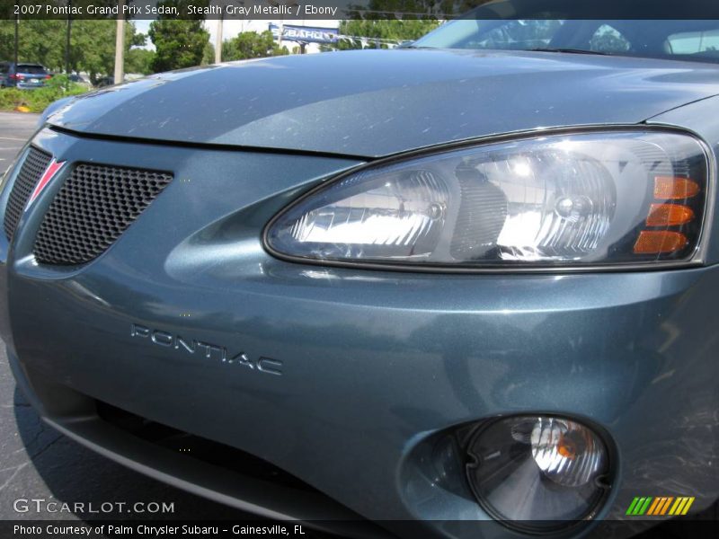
Q: Check whether the distance from the camera to the black mesh grille located at column 93, row 211 is below 3 m. Return a boolean.
A: true
Q: How far are the fog light housing located at column 538, row 472 and the black mesh grille located at column 93, row 211 from each other? Answer in m. Reply in plain English.
A: The distance separating the fog light housing located at column 538, row 472 and the black mesh grille located at column 93, row 211 is roughly 0.66 m.
Q: What's the distance to the amber turn signal lens located at column 660, row 242 from the camera position? Answer in m. Reply in plain English.
A: The amber turn signal lens located at column 660, row 242 has a depth from the camera of 1.33 m.
Q: Can you tell how far the headlight assembly is from the camera? Answer in m. Reply in plain English.
A: The photo places the headlight assembly at a depth of 1.37 m.
Q: In terms of depth, which comes first from the camera: the fog light housing or the point at column 170, row 108? Reply in plain English.
A: Of the fog light housing and the point at column 170, row 108, the shallower in depth is the fog light housing.
Q: Estimate depth: the point at column 660, row 182. Answer in m. Reply in plain English.
A: From the look of it, the point at column 660, row 182 is 1.34 m from the camera.
